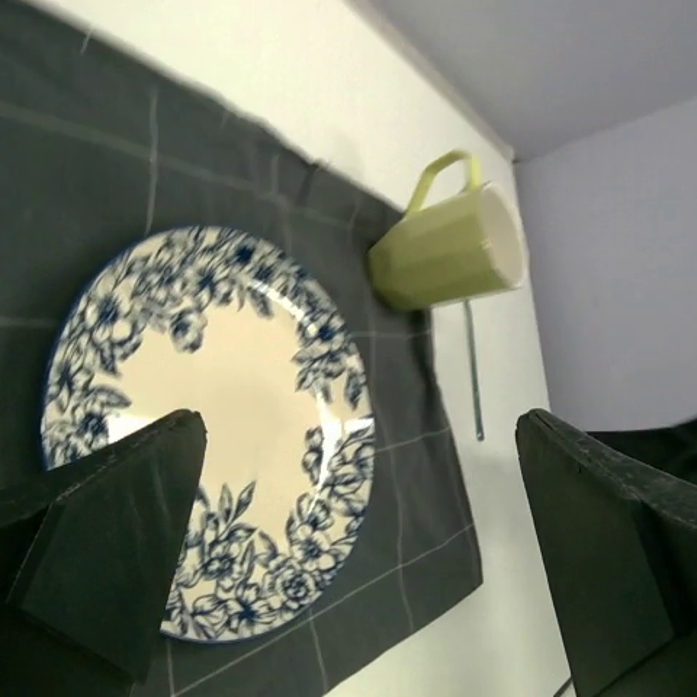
the cloth located at (61,153) fingertip range (mm): 200
camera range to the mug (mm): 409
side offset the mug (mm; positive means right): +61
